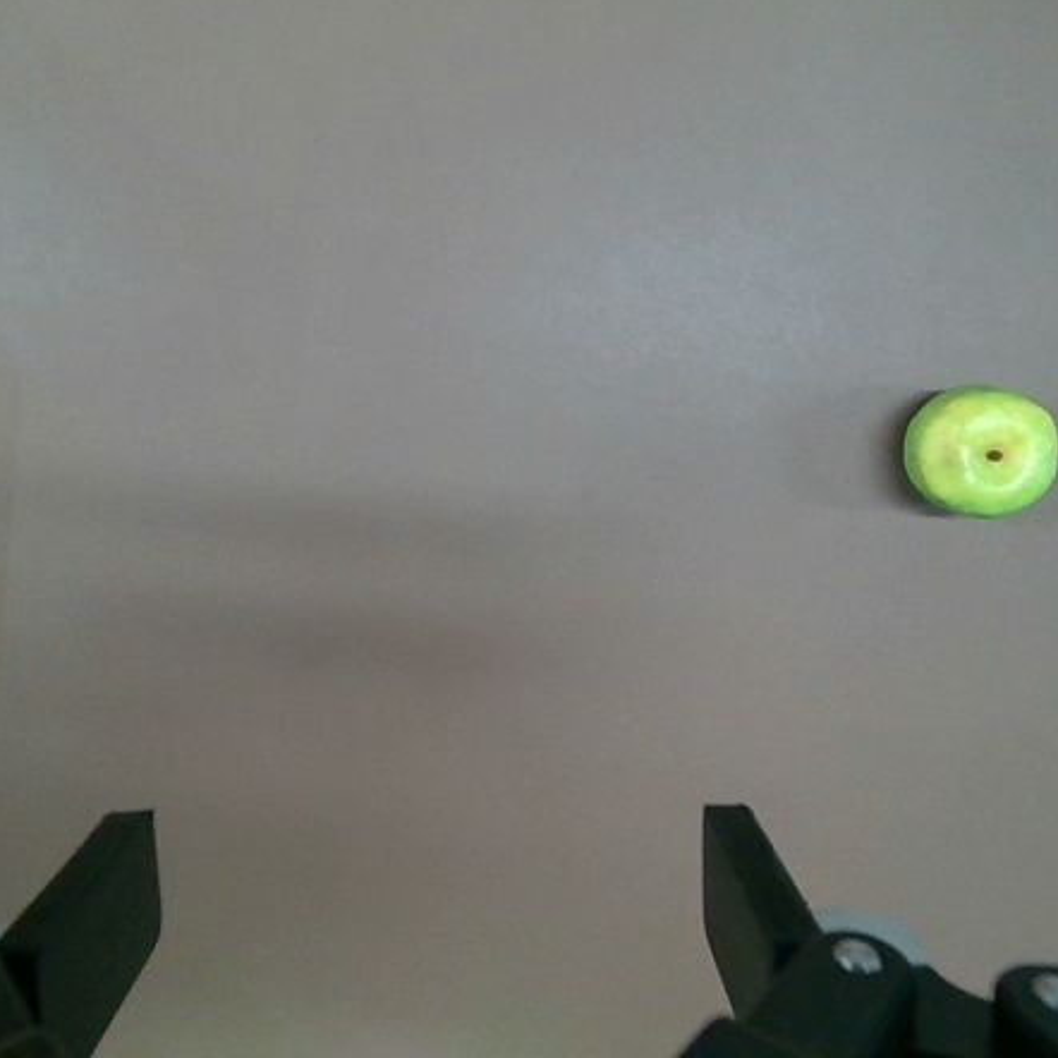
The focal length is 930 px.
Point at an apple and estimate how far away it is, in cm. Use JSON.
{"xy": [982, 446], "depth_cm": 52.8}
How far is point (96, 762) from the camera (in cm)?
65.3
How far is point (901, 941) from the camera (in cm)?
62.4
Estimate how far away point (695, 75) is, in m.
0.578
